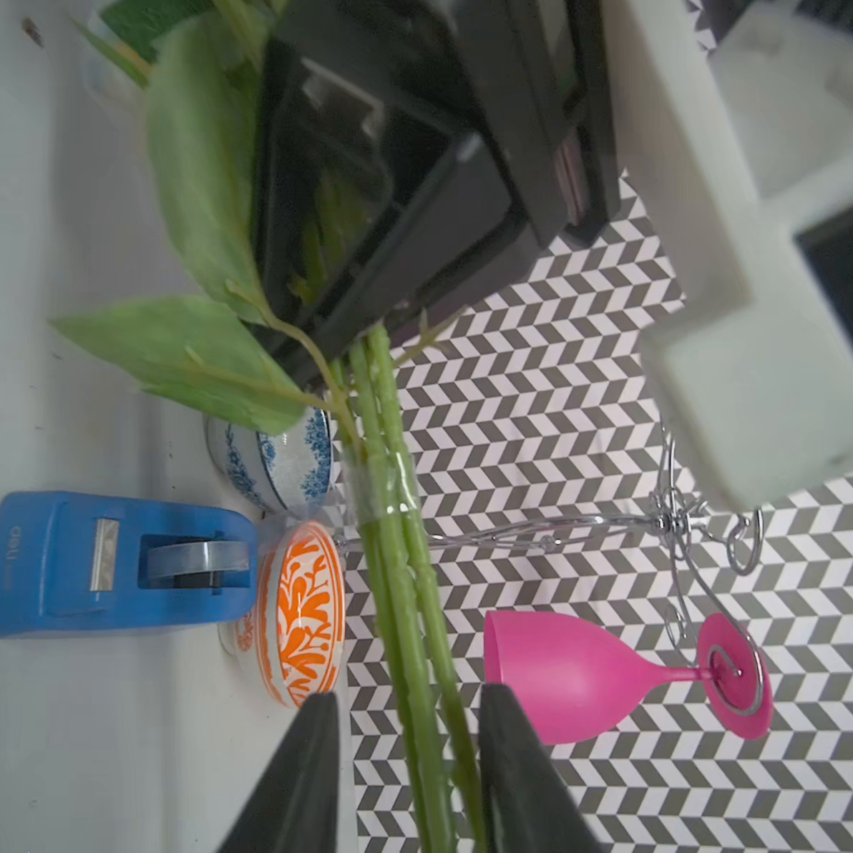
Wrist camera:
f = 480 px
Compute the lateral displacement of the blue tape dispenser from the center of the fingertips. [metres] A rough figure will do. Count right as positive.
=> -0.12
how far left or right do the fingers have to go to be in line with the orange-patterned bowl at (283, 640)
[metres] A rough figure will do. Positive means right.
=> -0.07
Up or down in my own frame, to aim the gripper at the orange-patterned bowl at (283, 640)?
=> down
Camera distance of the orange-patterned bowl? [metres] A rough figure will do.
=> 0.33
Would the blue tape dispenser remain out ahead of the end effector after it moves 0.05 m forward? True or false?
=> True
